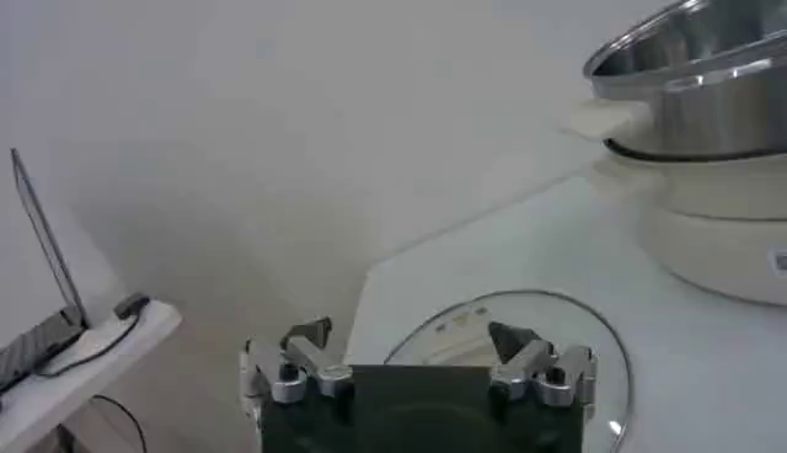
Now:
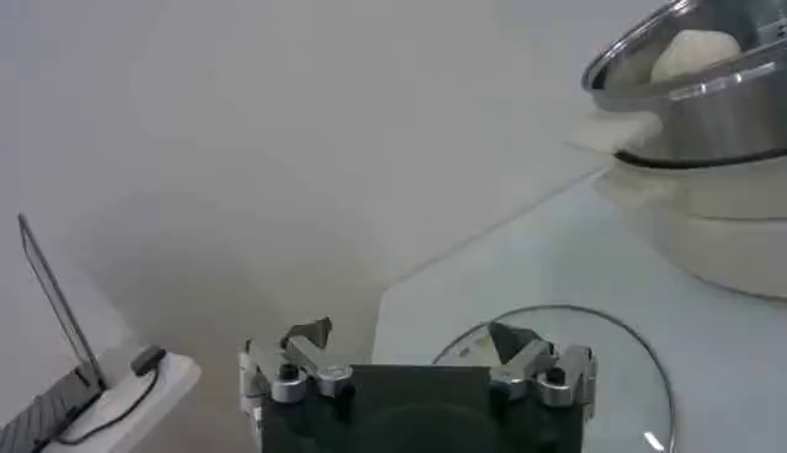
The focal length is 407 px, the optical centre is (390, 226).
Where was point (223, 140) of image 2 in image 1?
[224, 98]
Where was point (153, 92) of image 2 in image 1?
[157, 41]
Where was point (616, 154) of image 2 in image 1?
[605, 143]
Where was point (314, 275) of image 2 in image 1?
[303, 242]
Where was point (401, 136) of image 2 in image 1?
[403, 111]
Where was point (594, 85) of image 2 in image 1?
[595, 72]
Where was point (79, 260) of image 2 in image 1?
[71, 204]
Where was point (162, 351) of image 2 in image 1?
[145, 298]
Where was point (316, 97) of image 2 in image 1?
[322, 63]
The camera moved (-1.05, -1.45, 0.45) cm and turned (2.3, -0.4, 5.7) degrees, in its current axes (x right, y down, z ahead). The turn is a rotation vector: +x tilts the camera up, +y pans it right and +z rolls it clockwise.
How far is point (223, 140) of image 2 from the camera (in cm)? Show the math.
Match in image 1: (224, 98)
Lens distortion: small
Corrected for the turn = (224, 98) rotated by (-2.3, 0.4, -5.7) degrees = (218, 133)
Parallax in y = 133 - 140 = -7 px, too small to triangulate
Depth by eye ~ 71.3 cm
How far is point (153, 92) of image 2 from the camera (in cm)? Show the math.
Match in image 1: (157, 41)
Lens distortion: small
Corrected for the turn = (157, 41) rotated by (-2.3, 0.4, -5.7) degrees = (148, 84)
Parallax in y = 84 - 92 = -8 px, too small to triangulate
Depth by eye ~ 68.2 cm
